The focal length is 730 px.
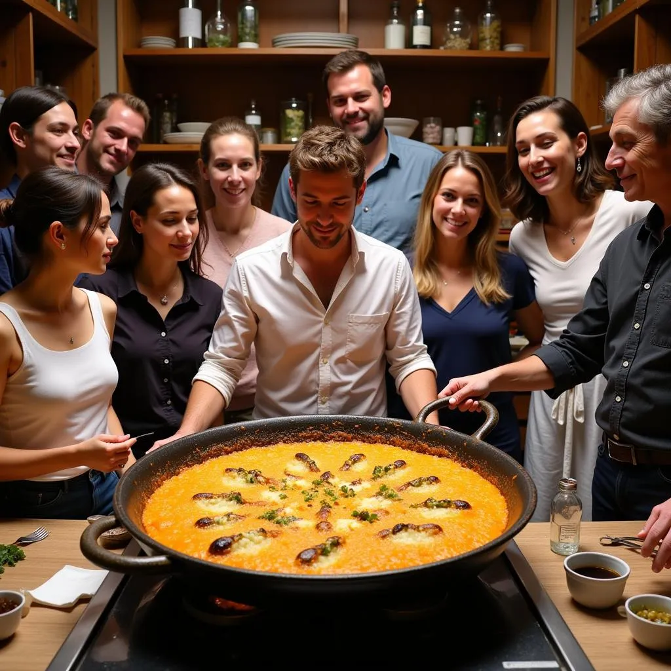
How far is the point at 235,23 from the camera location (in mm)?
4426

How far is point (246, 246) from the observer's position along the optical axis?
3.07 metres

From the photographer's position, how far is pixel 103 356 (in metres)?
2.13

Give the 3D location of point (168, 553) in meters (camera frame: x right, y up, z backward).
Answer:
(-0.26, -0.34, -1.14)

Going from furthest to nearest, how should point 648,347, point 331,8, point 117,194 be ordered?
point 331,8 > point 117,194 > point 648,347

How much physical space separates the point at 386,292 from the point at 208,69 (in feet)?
9.33

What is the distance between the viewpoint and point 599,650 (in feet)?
4.03

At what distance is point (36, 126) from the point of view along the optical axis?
2686 mm

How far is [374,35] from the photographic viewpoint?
14.6 ft

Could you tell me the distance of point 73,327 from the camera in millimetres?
2090

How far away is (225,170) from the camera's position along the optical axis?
121 inches

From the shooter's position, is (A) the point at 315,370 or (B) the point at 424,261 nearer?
(A) the point at 315,370

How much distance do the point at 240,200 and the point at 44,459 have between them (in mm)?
1607

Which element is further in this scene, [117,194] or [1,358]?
[117,194]

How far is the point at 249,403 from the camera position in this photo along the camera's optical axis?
280 cm

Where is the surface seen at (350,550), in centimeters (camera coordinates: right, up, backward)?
(3, -40, -137)

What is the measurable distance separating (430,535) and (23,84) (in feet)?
9.34

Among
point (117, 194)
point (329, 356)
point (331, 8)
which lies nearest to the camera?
point (329, 356)

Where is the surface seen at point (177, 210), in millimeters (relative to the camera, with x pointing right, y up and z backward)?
(-549, 437, -2535)

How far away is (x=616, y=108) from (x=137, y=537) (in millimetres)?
1534

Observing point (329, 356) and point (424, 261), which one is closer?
point (329, 356)

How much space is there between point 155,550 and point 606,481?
1.34 m

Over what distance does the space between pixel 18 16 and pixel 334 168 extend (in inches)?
81.0
